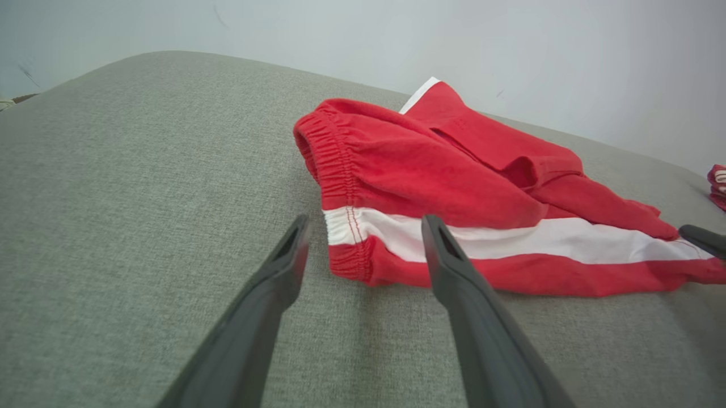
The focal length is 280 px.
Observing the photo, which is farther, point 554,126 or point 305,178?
point 554,126

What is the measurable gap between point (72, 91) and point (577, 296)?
438 millimetres

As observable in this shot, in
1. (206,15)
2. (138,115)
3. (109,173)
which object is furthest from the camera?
(206,15)

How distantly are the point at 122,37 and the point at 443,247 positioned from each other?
720 millimetres

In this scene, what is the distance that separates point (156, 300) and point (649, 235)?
325 mm

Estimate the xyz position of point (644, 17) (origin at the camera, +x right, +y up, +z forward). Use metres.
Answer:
(0.521, 0.372, 0.452)

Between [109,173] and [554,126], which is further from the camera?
[554,126]

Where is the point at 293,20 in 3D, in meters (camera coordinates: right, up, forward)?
(-0.126, 0.364, 0.488)

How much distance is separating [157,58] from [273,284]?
37.4 centimetres

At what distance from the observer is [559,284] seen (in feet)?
0.53

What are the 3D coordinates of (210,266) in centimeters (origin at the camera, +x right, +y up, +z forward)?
(-7.8, -2.5, 13.9)

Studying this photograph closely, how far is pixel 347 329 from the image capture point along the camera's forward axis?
0.13 meters

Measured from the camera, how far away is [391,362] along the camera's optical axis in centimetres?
12.8

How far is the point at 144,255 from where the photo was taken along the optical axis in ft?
0.44

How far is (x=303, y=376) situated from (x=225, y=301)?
2.00 inches

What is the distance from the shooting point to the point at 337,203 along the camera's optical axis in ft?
0.41

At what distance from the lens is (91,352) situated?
0.11 meters

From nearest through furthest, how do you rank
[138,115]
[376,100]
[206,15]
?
[138,115] < [376,100] < [206,15]

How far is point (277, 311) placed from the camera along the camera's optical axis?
0.08 m

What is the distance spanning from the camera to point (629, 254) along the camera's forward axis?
18.7 cm

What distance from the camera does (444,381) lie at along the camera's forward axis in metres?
0.13

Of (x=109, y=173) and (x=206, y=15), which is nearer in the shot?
(x=109, y=173)

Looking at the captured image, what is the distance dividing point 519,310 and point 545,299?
24 mm
